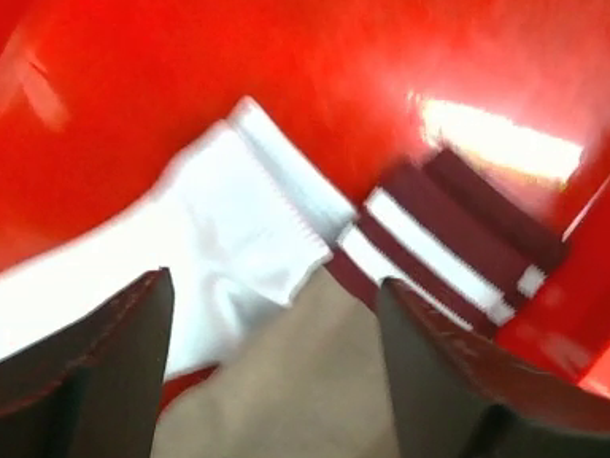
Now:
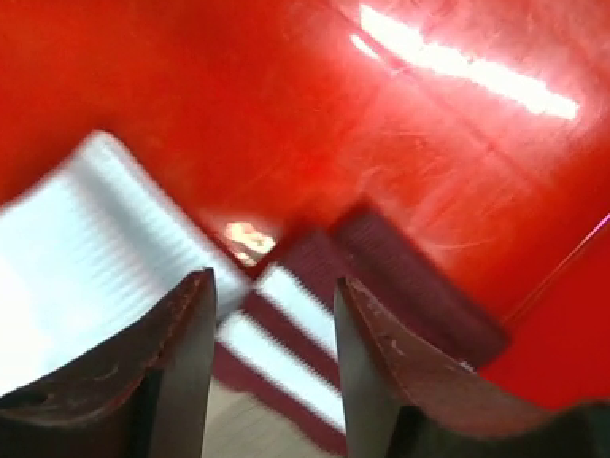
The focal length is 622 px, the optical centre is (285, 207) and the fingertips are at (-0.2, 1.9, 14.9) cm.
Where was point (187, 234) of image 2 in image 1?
[311, 170]
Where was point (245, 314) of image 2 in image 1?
[355, 225]
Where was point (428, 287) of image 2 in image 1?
[496, 204]
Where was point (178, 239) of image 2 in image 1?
[304, 174]
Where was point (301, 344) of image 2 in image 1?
[399, 254]
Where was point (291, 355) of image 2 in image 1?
[393, 262]
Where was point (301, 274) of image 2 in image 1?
[398, 197]
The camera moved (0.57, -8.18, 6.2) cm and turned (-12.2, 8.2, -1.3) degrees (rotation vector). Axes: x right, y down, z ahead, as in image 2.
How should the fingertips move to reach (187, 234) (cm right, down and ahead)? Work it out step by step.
Same point in image 1: (311, 170)
Lens distortion: small
Corrected for the turn = (311, 170) rotated by (12.2, -8.2, 1.3) degrees = (223, 32)
Parallax in y = 32 - 234 = -202 px
Pixels from centre = 32 - 207 = -175 px
Depth = (focal length * move down - pixels from centre * move ahead) / parallax = (622 * (-8.18) - (-175) * 6.2) / (-202) = (-5087.96 - (-1085)) / (-202) = -4002.96 / (-202) = 19.8 cm
Right of the camera = (x - centre x) * depth / focal length = (187 - 285) * 19.8 / 622 = -3.1 cm
Down from the camera = (y - centre y) * depth / focal length = (234 - 207) * 19.8 / 622 = 0.9 cm
From the fingertips = (right, down, depth) - fingertips = (-3.1, 0.9, 19.8) - (-0.2, 1.9, 14.9) = (-2.9, -1.0, 4.9) cm
Between the fingers? no
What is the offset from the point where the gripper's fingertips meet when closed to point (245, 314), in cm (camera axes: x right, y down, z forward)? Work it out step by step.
Same point in image 1: (355, 225)
Lens distortion: small
Corrected for the turn = (355, 225) rotated by (12.2, -8.2, 1.3) degrees = (267, 92)
Parallax in y = 92 - 314 = -222 px
Pixels from centre = 92 - 207 = -115 px
Depth = (focal length * move down - pixels from centre * move ahead) / parallax = (622 * (-8.18) - (-115) * 6.2) / (-222) = (-5087.96 - (-713)) / (-222) = -4374.96 / (-222) = 19.7 cm
Right of the camera = (x - centre x) * depth / focal length = (245 - 285) * 19.7 / 622 = -1.3 cm
Down from the camera = (y - centre y) * depth / focal length = (314 - 207) * 19.7 / 622 = 3.4 cm
From the fingertips = (right, down, depth) - fingertips = (-1.3, 3.4, 19.7) - (-0.2, 1.9, 14.9) = (-1.1, 1.5, 4.8) cm
Between the fingers? no
